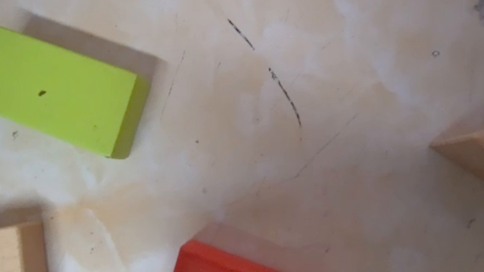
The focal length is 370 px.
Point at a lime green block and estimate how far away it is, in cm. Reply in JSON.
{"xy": [42, 85], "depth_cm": 13.7}
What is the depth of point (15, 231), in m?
0.136
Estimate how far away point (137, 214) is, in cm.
14.5
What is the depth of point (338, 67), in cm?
13.8
